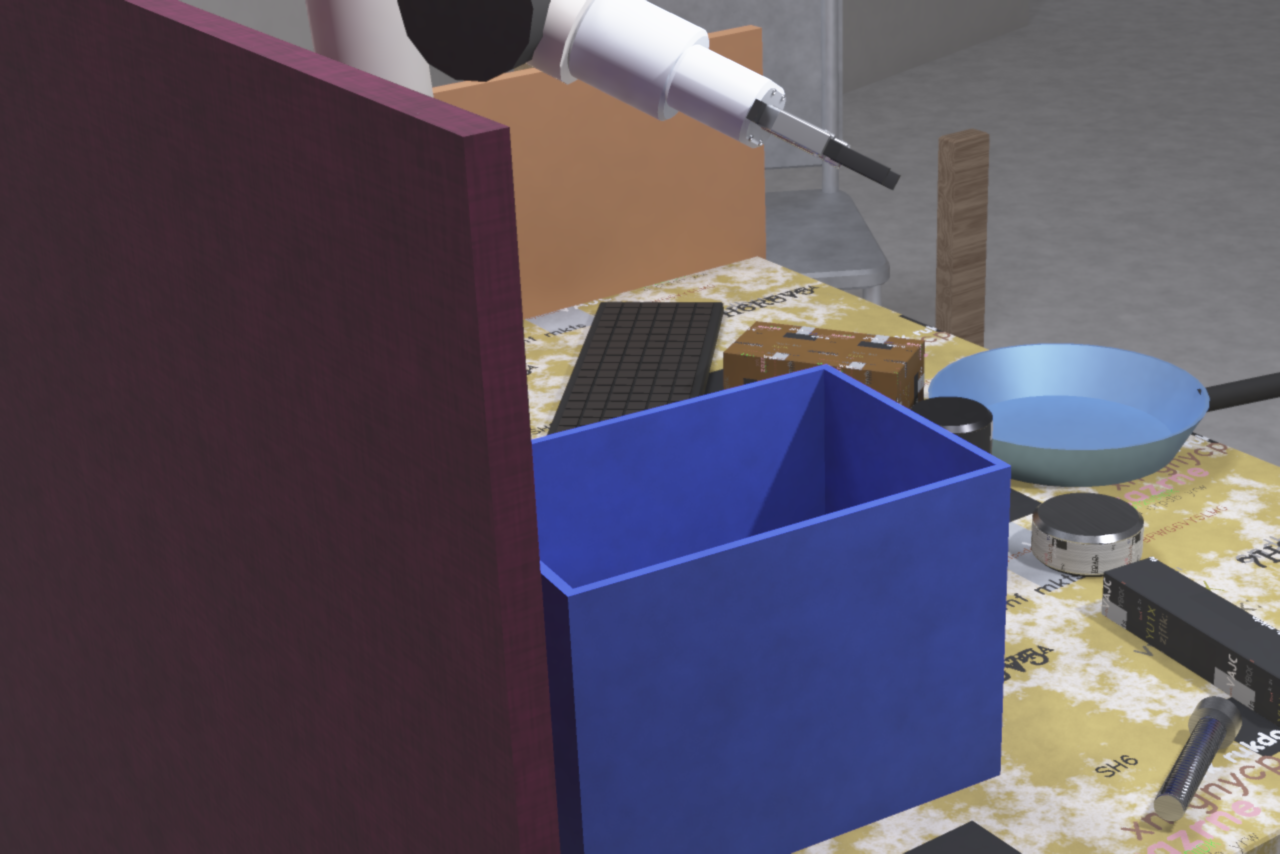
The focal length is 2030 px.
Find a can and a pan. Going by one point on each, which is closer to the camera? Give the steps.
Can: at (1086, 533), depth ≈ 154.0 cm
Pan: at (1089, 409), depth ≈ 183.2 cm
Comparison: 154.0 < 183.2
Answer: can
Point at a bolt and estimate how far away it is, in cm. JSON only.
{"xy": [1197, 754], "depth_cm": 127.8}
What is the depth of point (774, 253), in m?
3.04
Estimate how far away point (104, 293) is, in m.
1.17
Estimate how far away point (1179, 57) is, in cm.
592.3
